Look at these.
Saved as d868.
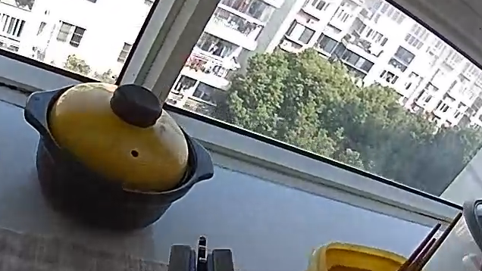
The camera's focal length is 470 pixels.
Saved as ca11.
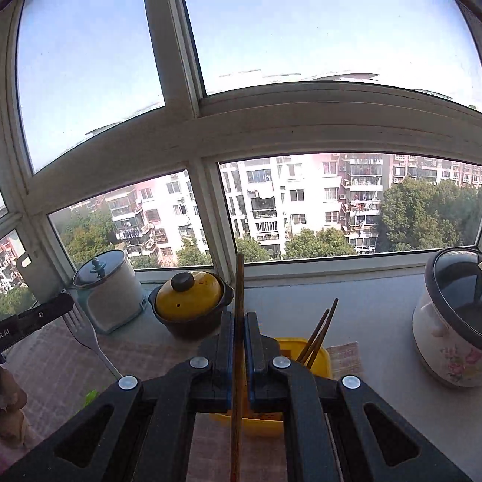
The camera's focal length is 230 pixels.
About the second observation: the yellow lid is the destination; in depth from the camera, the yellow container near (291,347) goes farther
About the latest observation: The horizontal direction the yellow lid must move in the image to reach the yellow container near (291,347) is right.
